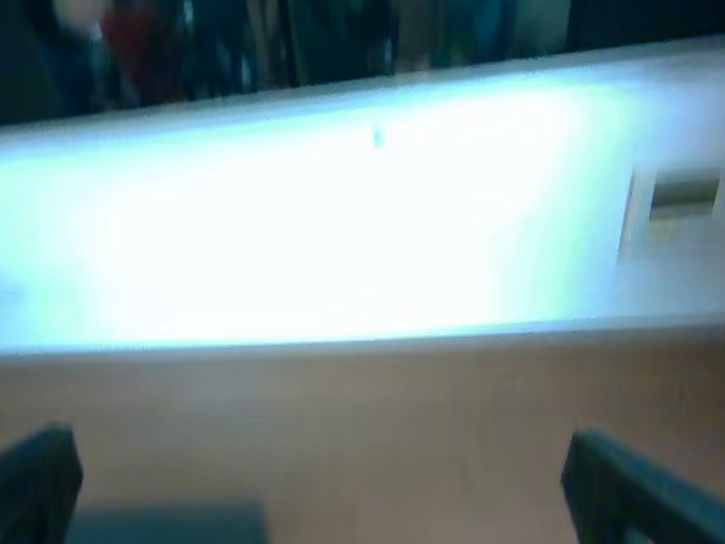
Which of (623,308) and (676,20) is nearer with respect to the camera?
(676,20)

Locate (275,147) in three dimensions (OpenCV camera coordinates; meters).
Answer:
(-0.124, -0.176, 0.702)

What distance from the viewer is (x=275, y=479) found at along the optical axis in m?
0.615

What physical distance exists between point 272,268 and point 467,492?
426 millimetres

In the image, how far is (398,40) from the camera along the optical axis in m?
0.638

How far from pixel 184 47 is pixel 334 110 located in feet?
0.707

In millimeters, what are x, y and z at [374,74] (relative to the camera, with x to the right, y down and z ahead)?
(15, -258, 658)

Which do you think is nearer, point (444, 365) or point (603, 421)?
point (603, 421)

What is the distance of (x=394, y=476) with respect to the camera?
2.004 ft

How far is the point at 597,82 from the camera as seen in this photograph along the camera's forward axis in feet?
2.150

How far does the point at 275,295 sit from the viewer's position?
0.822m

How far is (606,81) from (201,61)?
52.3cm

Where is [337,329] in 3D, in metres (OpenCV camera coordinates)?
(-0.044, 0.098, 0.853)

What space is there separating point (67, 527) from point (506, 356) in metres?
0.761

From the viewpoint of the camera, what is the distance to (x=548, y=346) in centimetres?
80.9

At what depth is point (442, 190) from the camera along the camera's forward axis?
28.74 inches

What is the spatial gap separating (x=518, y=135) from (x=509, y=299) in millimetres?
260

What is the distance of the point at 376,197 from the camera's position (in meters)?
0.737

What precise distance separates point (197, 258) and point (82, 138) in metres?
0.243

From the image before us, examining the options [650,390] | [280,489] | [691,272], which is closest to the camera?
[280,489]

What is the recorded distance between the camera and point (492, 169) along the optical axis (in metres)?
0.713

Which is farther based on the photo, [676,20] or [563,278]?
[563,278]

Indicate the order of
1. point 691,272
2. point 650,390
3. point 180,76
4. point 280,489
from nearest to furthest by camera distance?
point 280,489 < point 180,76 < point 650,390 < point 691,272
